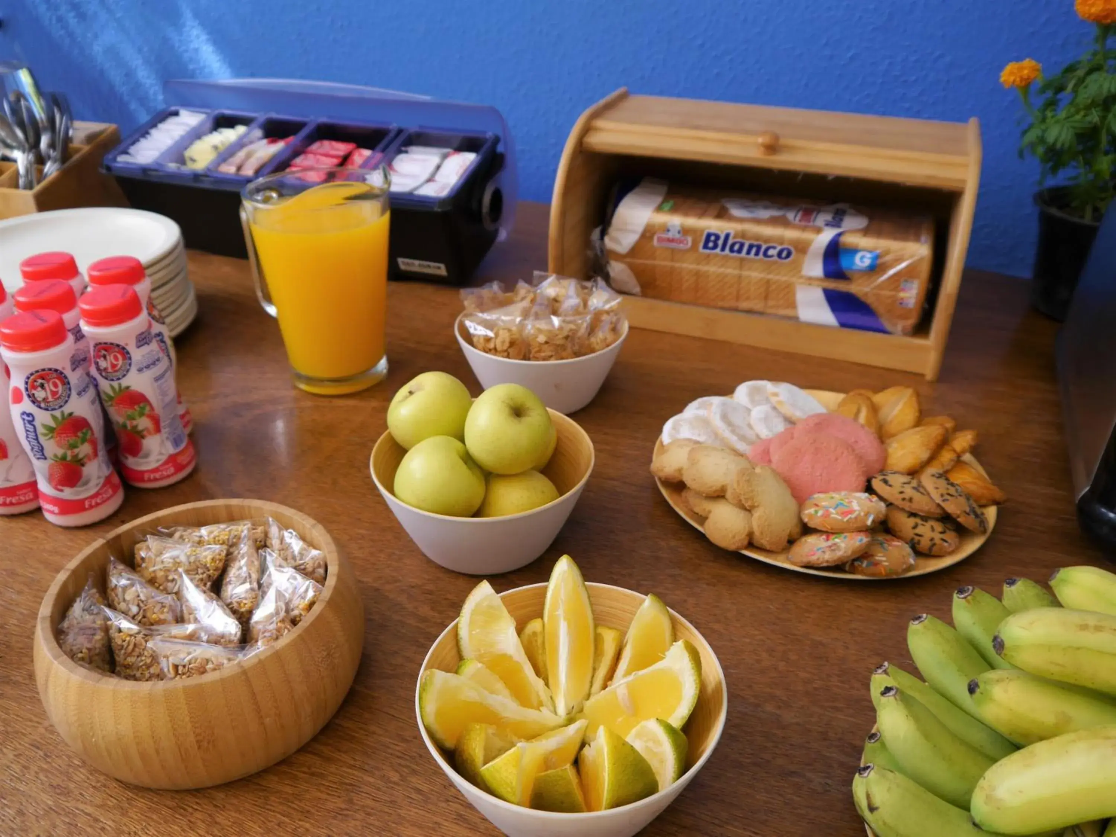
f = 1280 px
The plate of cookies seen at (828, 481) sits 94.9 centimetres from the camera.
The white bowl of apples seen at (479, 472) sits 91.0 centimetres from the camera.
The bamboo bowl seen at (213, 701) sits 74.2 centimetres from the camera.
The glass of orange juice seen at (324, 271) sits 108.5 centimetres from the camera.
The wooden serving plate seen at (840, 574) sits 90.3 centimetres from the camera.
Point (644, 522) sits 98.0 centimetres from the camera.
